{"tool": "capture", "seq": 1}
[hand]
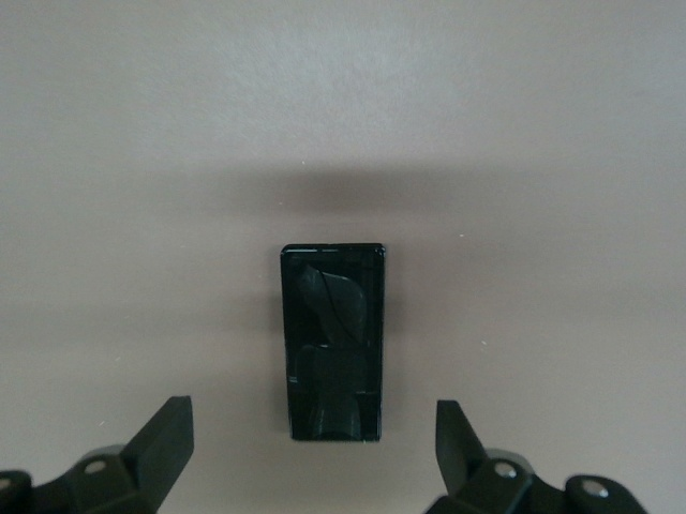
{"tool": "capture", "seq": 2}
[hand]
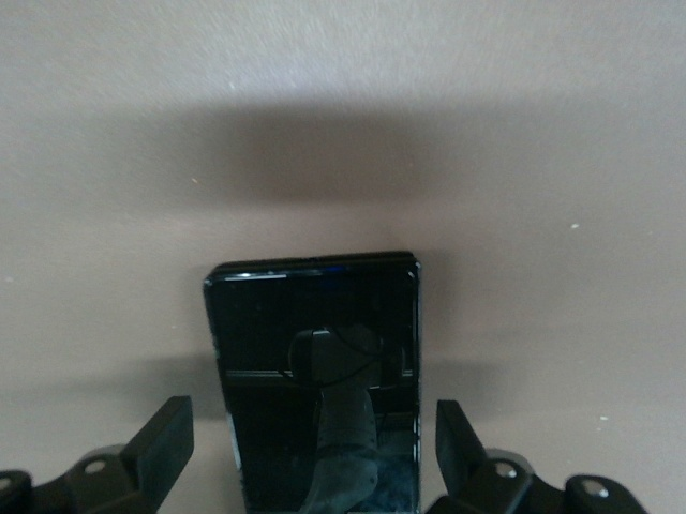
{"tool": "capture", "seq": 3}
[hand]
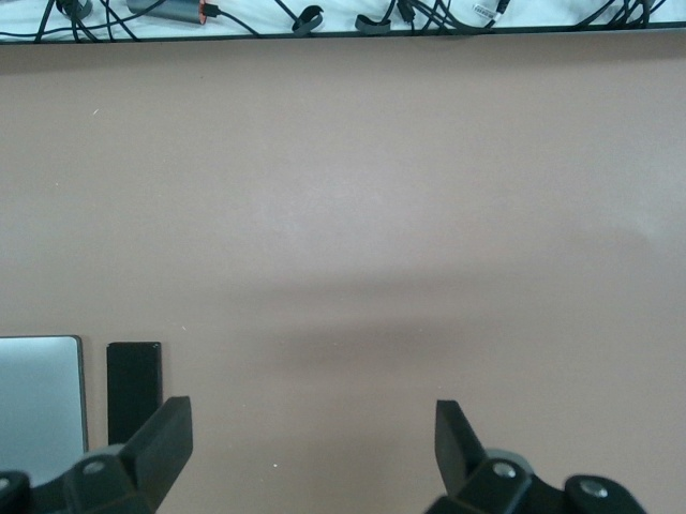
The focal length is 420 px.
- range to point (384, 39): 55.9 centimetres.
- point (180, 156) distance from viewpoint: 56.2 centimetres.
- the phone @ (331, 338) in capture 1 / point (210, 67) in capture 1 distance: 19.6 centimetres.
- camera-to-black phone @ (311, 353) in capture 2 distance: 14.4 centimetres.
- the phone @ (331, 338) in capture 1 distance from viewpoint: 29.8 centimetres.
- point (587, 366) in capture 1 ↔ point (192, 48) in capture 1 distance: 36.0 centimetres.
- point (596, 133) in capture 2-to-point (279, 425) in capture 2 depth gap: 2.4 centimetres.
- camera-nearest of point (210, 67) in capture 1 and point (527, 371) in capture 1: Point (210, 67) in capture 1.
